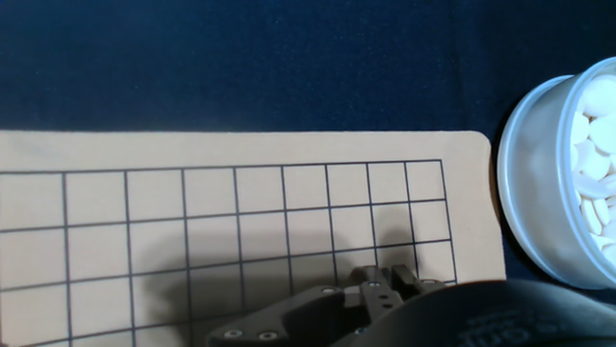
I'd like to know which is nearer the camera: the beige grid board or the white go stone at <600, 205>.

The beige grid board.

